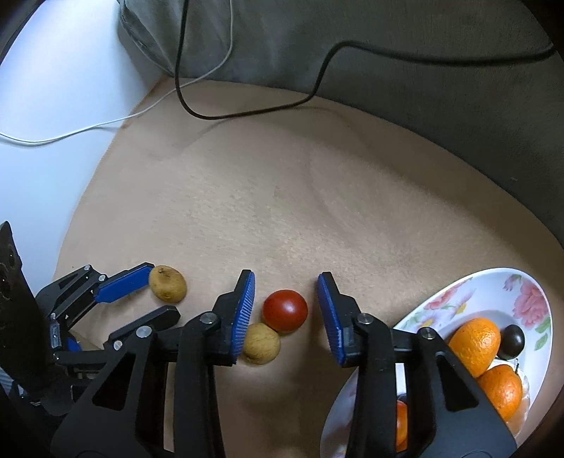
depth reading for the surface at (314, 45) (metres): 0.12
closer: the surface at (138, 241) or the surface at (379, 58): surface at (379, 58)
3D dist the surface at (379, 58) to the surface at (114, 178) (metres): 0.31
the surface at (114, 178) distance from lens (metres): 0.21
